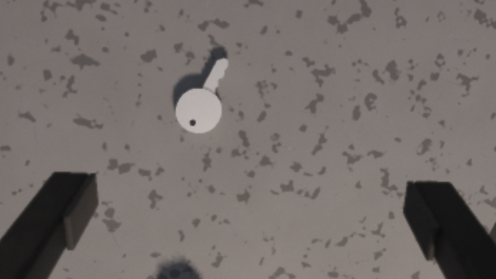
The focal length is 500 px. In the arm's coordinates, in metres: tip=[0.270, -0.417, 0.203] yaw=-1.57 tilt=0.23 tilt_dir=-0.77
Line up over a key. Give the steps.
Key: at (202, 102)
Spot straight below the gripper: (212, 103)
Error right in the picture ≈ -0.006 m
Error up in the picture ≈ 0.001 m
Picture right, in the arm's axes = (cos(yaw), sin(yaw)) = (cos(-1.57), sin(-1.57)) = (0.001, -1.000)
Picture up, in the arm's axes = (-sin(yaw), cos(yaw)) = (1.000, 0.001)
Move = error right × picture right + error up × picture up = -0.006 × (0.001, -1.000) + 0.001 × (1.000, 0.001) = (0.001, 0.006) m
Target = tip + move = (0.270, -0.417) + (0.001, 0.006) = (0.271, -0.411) m
Distance to move = √(0.001² + 0.006²) = 0.006 m
Lined up before the move (within 0.02 m)? 0.006 < 0.02, so yes
